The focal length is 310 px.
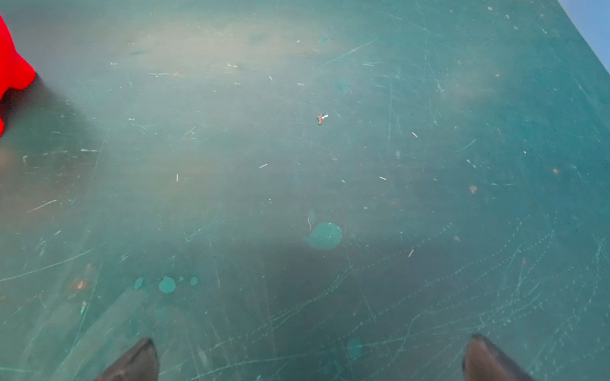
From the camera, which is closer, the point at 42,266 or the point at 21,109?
the point at 42,266

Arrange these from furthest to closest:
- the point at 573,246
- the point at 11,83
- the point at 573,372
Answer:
1. the point at 11,83
2. the point at 573,246
3. the point at 573,372

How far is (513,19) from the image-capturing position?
0.950ft

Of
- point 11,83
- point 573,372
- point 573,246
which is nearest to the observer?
point 573,372

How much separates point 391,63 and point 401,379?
0.682 ft

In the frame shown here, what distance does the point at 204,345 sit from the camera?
0.151 meters

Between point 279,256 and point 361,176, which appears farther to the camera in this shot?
point 361,176

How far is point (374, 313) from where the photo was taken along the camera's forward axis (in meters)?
0.160

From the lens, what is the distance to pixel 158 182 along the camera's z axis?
19.1 cm

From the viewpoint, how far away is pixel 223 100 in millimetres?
226

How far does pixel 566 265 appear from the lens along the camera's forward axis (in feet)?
0.577

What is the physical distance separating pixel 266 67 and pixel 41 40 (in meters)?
0.185

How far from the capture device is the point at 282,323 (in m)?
0.156

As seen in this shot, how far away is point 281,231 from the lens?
179 mm

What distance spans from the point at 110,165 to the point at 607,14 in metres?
0.409

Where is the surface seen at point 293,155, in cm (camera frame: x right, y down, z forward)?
(-0.8, -2.2, 20.5)

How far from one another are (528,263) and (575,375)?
0.165 feet

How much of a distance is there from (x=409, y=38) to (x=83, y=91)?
0.858 ft

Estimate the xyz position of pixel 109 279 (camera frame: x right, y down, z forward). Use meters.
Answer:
(-0.102, 0.043, 0.163)

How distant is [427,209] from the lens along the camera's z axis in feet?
0.622

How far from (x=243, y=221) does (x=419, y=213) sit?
10.5 centimetres

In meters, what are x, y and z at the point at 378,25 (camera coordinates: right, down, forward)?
(0.065, -0.137, 0.276)

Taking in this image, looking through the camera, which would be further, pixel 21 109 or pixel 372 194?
pixel 21 109
